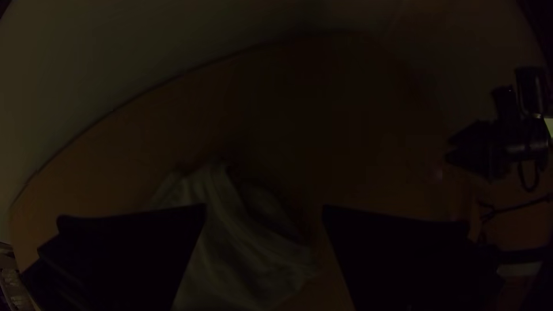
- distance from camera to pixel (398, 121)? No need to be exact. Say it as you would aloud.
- Thirty-seven centimetres.
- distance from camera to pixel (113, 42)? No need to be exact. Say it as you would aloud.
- Twenty-one centimetres.
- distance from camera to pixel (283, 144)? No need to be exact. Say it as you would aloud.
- Thirty centimetres.
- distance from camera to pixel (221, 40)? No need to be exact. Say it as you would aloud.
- Thirty-four centimetres.
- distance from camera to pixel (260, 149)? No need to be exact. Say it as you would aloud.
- Thirty centimetres.
